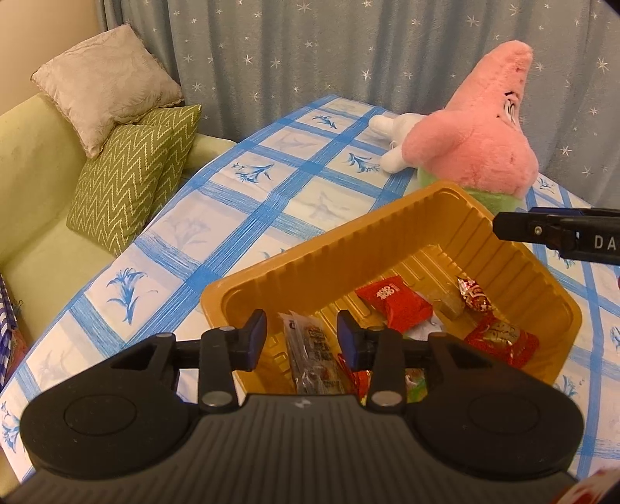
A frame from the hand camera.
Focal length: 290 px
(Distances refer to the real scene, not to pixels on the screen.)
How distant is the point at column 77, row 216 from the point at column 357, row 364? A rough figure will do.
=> 0.95 m.
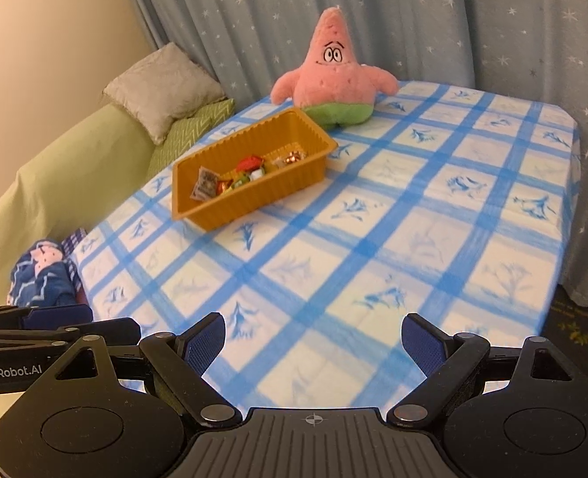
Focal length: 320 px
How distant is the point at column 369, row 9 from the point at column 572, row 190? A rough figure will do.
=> 0.72 m.
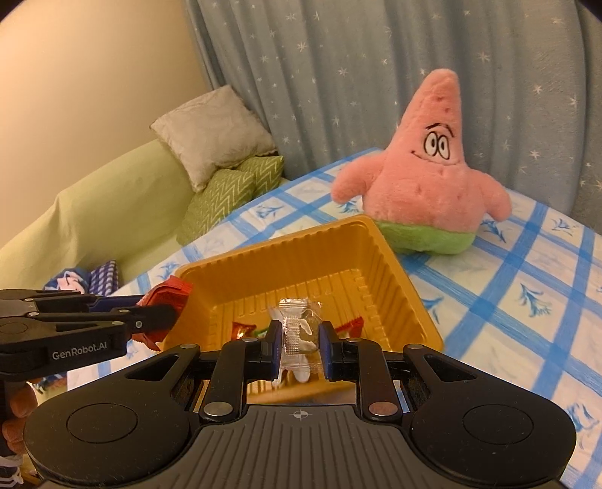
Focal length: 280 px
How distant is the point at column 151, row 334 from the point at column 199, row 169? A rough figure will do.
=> 1.01 m.
